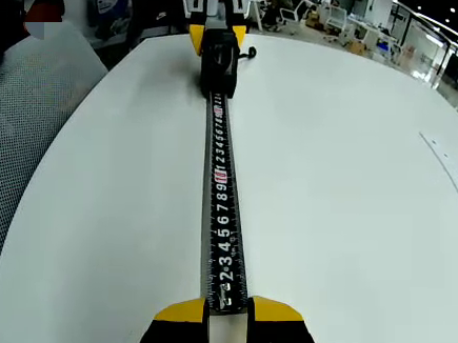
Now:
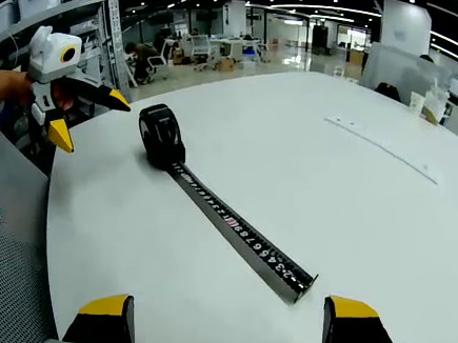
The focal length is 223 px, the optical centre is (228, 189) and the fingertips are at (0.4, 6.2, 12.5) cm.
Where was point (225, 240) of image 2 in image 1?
[202, 191]
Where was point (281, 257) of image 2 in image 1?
[237, 249]
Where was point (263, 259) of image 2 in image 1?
[215, 239]
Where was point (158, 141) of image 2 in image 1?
[209, 65]
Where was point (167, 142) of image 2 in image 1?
[217, 68]
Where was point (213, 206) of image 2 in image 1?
[216, 150]
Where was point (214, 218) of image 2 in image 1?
[208, 163]
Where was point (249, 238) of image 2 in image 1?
[222, 204]
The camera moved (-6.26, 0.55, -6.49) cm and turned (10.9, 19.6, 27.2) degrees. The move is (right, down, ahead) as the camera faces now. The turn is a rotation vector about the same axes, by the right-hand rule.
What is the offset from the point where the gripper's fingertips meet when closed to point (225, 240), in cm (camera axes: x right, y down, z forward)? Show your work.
In image 1: (202, 191)
Lens distortion: small
Corrected for the turn = (202, 191) rotated by (-10.9, -19.6, -27.2) degrees = (134, 268)
Disparity in x = 134 - 225 = -91 px
Pixels from centre = 134 - 228 = -94 px
Depth = (focal length * move right - pixels from centre * move ahead) / disparity = (223 * (-6.26) - (-94) * (-6.49)) / (-91) = (-1395.98 - 610.06) / (-91) = -2006.04 / (-91) = 22.0 cm
Right of the camera = (x - centre x) * depth / focal length = (225 - 228) * 22.0 / 223 = -0.3 cm
Down from the camera = (y - centre y) * depth / focal length = (240 - 189) * 22.0 / 223 = 5.0 cm
Offset = (right, down, depth) - fingertips = (-0.3, 5.0, 22.0) - (0.4, 6.2, 12.5) = (-0.7, -1.2, 9.5) cm
Between the fingers? no
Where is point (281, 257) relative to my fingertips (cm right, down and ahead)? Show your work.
In image 1: (237, 249)
Lens distortion: small
Corrected for the turn = (237, 249) rotated by (-10.9, -19.6, -27.2) degrees = (200, 305)
Disparity in x = 200 - 281 = -81 px
Pixels from centre = 200 - 228 = -28 px
Depth = (focal length * move right - pixels from centre * move ahead) / disparity = (223 * (-6.26) - (-28) * (-6.49)) / (-81) = (-1395.98 - 181.72) / (-81) = -1577.7 / (-81) = 19.5 cm
Right of the camera: about 4.9 cm
Down from the camera: about 6.2 cm
Offset = (right, down, depth) - fingertips = (4.9, 6.2, 19.5) - (0.4, 6.2, 12.5) = (4.5, 0.0, 7.0) cm
Between the fingers? no
